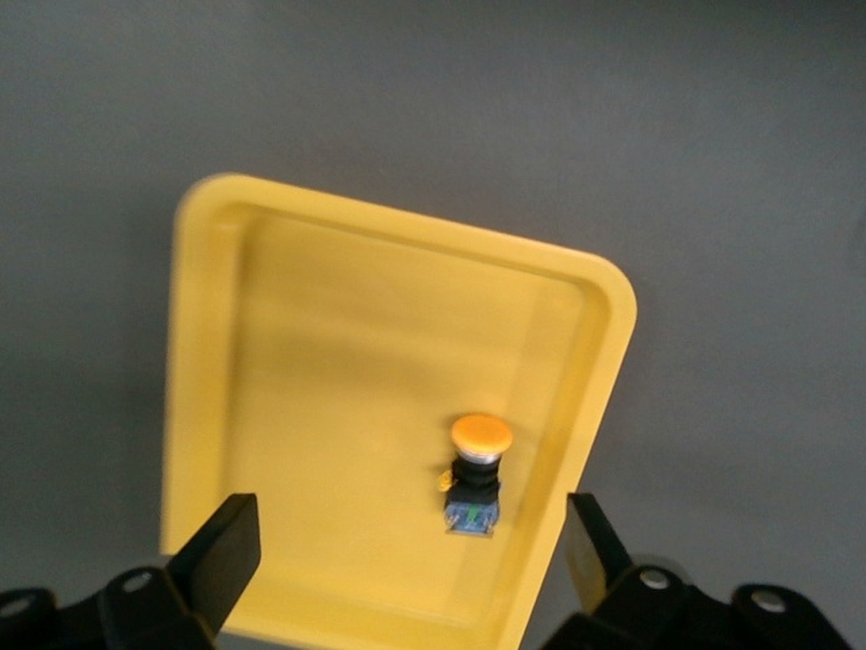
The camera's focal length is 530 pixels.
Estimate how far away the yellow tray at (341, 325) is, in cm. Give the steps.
Real size ≈ 26.6 cm
Opposite edges: (169, 388), (578, 479)
Size in the image = √((578 - 169)² + (479 - 388)²) = 419 px
Distance = focal length · real size / size in the image = 530 · 26.6 / 419 = 33.6 cm
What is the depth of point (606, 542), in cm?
12.1
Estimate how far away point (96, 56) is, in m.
0.297
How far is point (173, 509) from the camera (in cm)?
36.4
